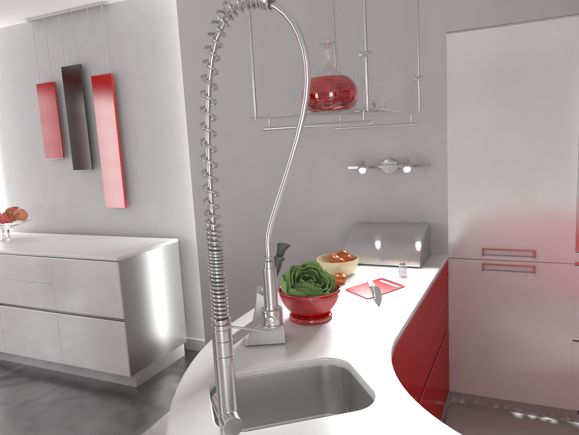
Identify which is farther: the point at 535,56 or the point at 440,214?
the point at 440,214

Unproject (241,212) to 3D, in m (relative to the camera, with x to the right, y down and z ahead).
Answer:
(-0.31, -0.03, 3.23)

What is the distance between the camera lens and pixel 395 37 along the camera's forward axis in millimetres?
2652

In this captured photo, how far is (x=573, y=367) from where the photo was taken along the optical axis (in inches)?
100

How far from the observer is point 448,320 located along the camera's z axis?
2.75m

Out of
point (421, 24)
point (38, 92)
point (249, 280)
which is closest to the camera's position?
point (421, 24)

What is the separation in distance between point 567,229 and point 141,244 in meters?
2.61

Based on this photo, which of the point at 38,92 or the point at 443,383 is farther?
the point at 38,92

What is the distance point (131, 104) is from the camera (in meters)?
3.73

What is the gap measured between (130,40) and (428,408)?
311 centimetres

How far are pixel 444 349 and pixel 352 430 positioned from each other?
1.67 meters

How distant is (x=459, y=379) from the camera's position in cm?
280

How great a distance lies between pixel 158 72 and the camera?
11.8 feet

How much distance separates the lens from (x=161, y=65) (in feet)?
11.7

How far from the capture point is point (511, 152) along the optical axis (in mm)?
2503

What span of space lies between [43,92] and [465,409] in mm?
3806

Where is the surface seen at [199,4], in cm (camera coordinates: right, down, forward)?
(-56, -132, 312)

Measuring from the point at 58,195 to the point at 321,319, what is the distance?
321 centimetres

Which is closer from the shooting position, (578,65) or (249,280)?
(578,65)

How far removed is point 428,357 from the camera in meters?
2.21

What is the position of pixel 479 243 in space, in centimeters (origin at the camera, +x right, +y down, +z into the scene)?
(100, 14, 264)

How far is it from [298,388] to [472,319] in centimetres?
154

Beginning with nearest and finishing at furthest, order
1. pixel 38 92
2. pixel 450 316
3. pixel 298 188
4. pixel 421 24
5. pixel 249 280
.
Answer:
pixel 421 24, pixel 450 316, pixel 298 188, pixel 249 280, pixel 38 92
